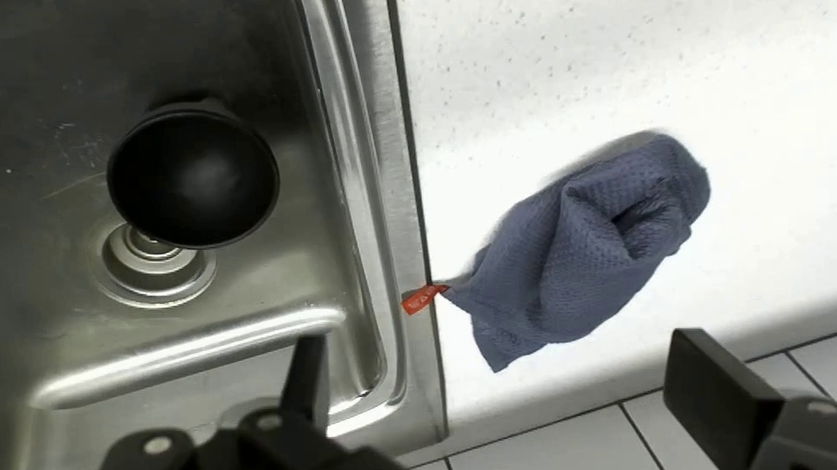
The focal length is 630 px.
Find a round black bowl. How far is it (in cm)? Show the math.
Location: (193, 177)
Endpoints: (139, 124), (248, 233)
Apparent span = √((248 - 139)² + (233 - 124)²) = 154 px
Physical span ≈ 11.8 cm
Depth = focal length · physical span / apparent span = 630 · 11.8 / 154 = 48.3 cm
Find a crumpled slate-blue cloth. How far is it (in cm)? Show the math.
Location: (572, 250)
Endpoints: (471, 323), (703, 168)
Apparent span = √((703 - 471)² + (323 - 168)²) = 279 px
Physical span ≈ 21.4 cm
Depth = focal length · physical span / apparent span = 630 · 21.4 / 279 = 48.3 cm
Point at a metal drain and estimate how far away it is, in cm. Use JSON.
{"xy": [153, 284], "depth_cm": 61.4}
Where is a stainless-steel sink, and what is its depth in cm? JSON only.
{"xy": [392, 156], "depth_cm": 40.9}
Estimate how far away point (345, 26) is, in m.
0.347
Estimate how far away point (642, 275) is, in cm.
45.3
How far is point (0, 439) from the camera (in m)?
0.570
